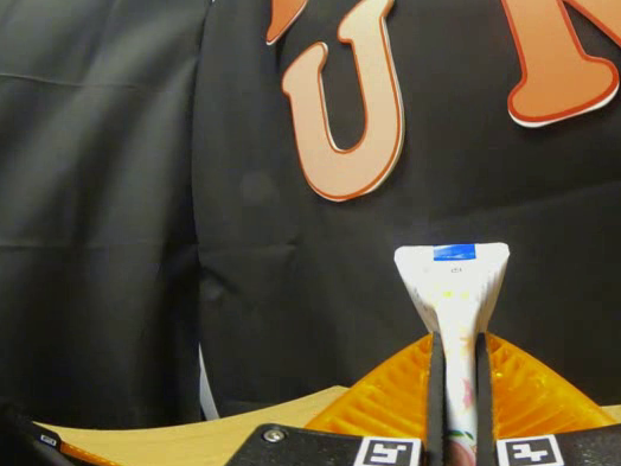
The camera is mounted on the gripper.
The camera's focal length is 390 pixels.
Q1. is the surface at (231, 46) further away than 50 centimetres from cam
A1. yes

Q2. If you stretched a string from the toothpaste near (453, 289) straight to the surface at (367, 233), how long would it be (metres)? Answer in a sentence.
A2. distance from the toothpaste near (453, 289) to the surface at (367, 233) is roughly 0.378 metres

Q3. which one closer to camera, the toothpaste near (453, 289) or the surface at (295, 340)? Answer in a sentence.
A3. Comparing the toothpaste near (453, 289) with the surface at (295, 340), the nearer to the camera is the toothpaste near (453, 289).

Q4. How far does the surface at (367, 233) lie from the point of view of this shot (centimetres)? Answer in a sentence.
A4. The distance between the lens and the surface at (367, 233) is 51.9 centimetres.

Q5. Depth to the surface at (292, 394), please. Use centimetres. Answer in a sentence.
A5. Looking through the camera, the surface at (292, 394) is about 71.1 centimetres away.

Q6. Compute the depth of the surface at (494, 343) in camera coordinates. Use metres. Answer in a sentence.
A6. The depth of the surface at (494, 343) is 0.117 metres.

